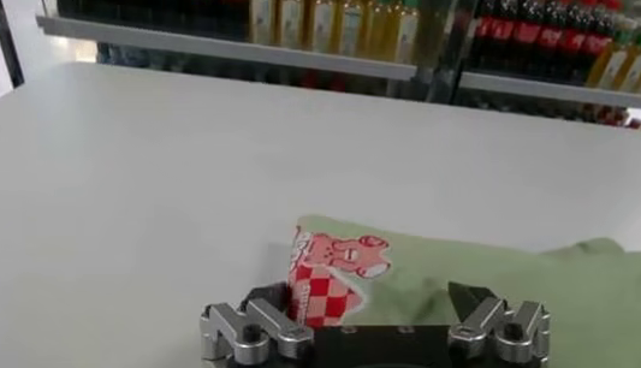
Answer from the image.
As seen in the photo, which lies farther from the camera: the point at (410,187) or the point at (426,230)?
=> the point at (410,187)
As seen in the photo, which lies farther from the camera: the point at (457,205) or the point at (160,345)?
=> the point at (457,205)
As seen in the photo, which lies farther from the camera: the point at (461,214) or the point at (155,130)?
=> the point at (155,130)
Estimate the distance from the camera to the point at (510,177).
=> 43.4 centimeters
how far away is the point at (510,177) from the point at (457,205)
=> 10.7 centimeters
